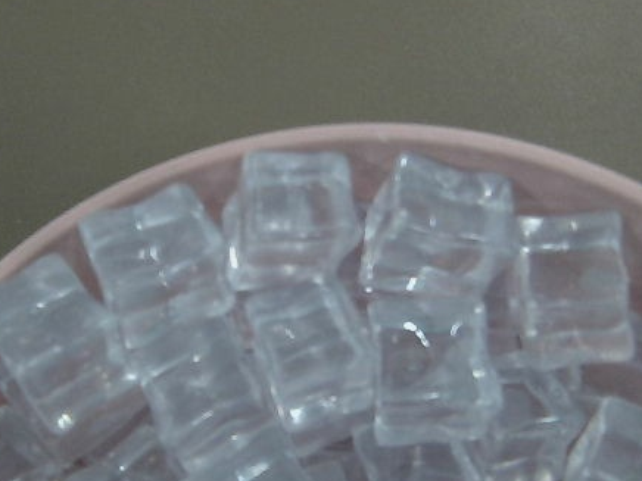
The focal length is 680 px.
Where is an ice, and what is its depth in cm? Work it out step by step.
Pixel: (298, 231)
Edge pixels: (223, 223), (356, 209)
Apparent size = √((356 - 223)² + (223 - 209)²) = 134 px
Actual size ≈ 2.7 cm
Depth = focal length × actual size / apparent size = 680 × 2.7 / 134 = 13.7 cm
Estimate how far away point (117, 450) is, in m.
0.15
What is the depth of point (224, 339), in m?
0.14
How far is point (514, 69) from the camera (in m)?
0.23
